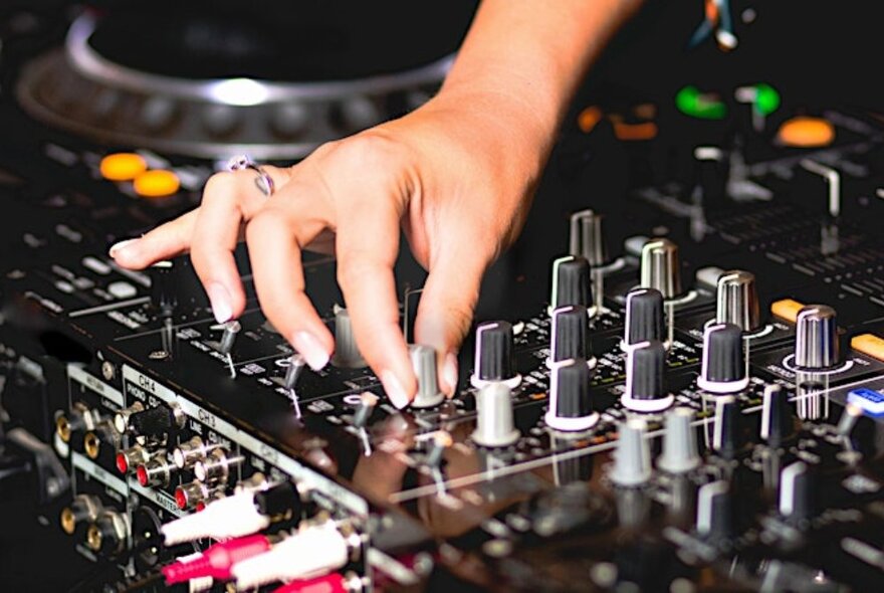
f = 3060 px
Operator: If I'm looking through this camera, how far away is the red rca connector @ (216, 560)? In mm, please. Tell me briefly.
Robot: Maybe 810 mm.
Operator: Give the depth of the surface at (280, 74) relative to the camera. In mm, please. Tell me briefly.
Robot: Looks like 1147 mm.
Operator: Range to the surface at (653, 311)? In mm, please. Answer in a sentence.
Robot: I'd say 862 mm.
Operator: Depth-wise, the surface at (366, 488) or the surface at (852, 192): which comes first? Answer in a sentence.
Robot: I'd say the surface at (366, 488).
